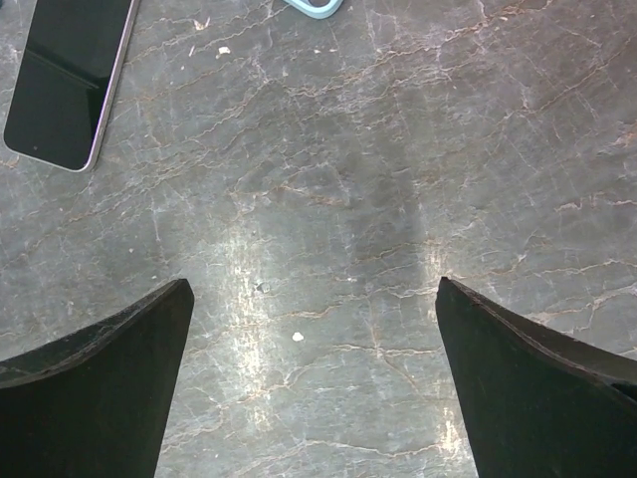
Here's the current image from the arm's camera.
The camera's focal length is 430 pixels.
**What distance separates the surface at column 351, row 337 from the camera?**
~29.4 centimetres

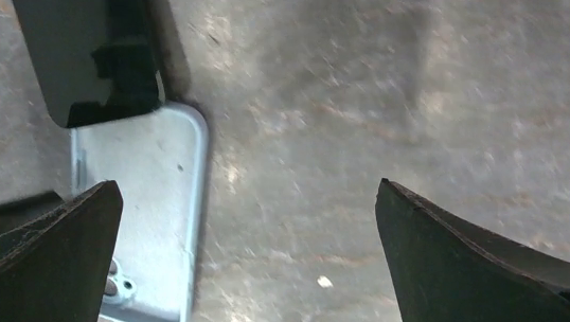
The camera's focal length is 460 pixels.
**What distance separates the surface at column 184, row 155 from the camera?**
~25.0 centimetres

